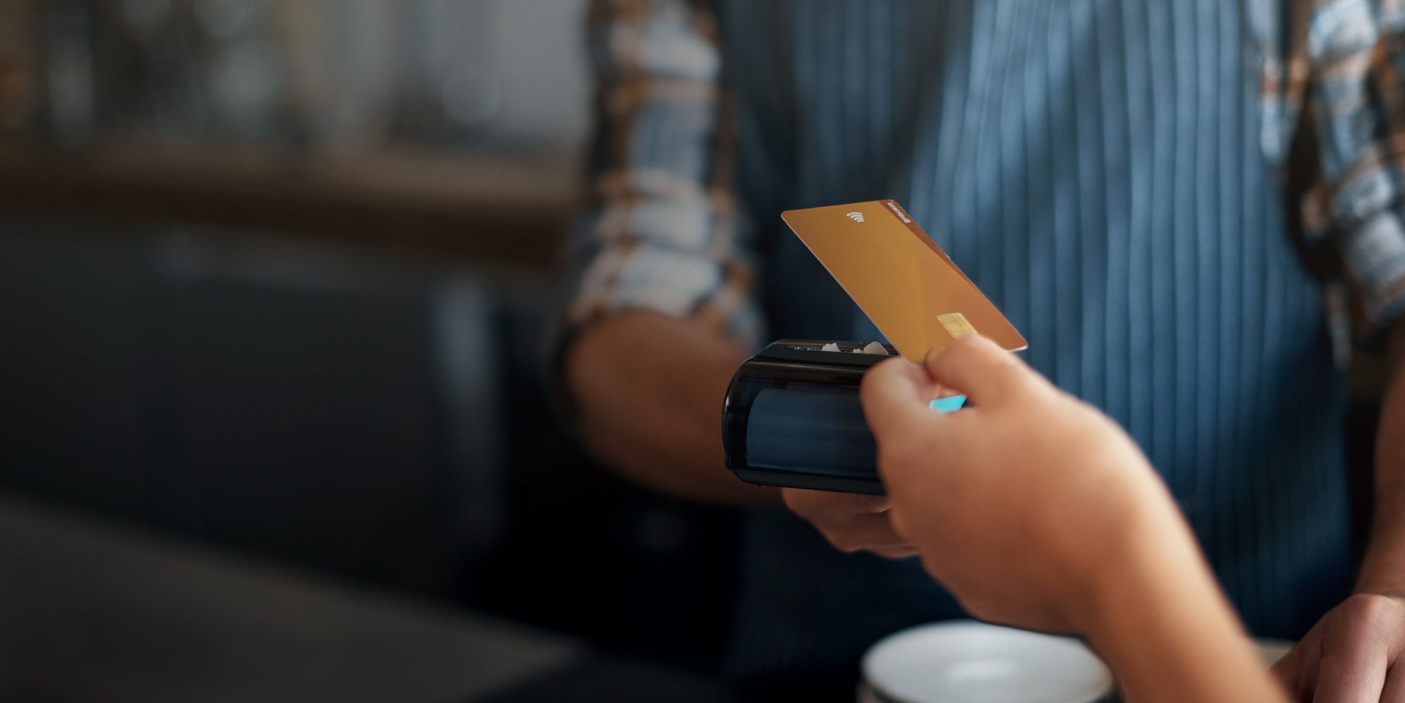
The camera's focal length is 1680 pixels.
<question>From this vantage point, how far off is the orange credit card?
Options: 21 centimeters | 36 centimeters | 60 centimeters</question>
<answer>60 centimeters</answer>
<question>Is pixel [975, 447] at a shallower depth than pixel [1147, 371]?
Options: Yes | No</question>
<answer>Yes</answer>
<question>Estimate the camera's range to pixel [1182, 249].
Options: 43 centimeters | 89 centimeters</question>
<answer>89 centimeters</answer>
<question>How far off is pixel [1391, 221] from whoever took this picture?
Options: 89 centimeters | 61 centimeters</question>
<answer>89 centimeters</answer>
